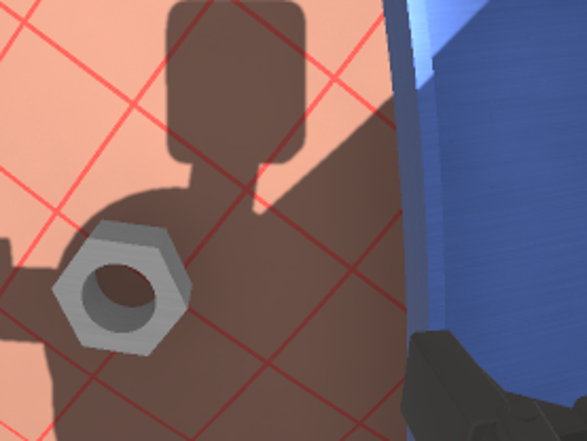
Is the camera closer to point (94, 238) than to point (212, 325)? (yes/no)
yes

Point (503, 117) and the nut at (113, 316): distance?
14.8 centimeters

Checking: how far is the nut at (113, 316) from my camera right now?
20.2 centimeters

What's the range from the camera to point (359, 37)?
19.2 centimeters

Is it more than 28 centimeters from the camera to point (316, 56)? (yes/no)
no

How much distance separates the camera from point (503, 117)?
20.1 centimeters

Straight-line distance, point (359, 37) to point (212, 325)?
11.1 centimeters

